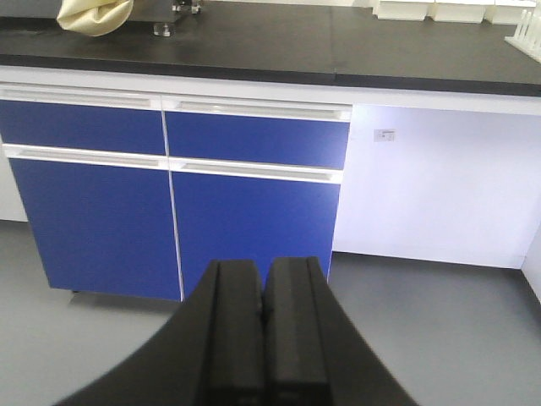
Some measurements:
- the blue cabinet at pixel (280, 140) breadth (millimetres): 101
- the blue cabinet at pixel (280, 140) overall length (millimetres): 378
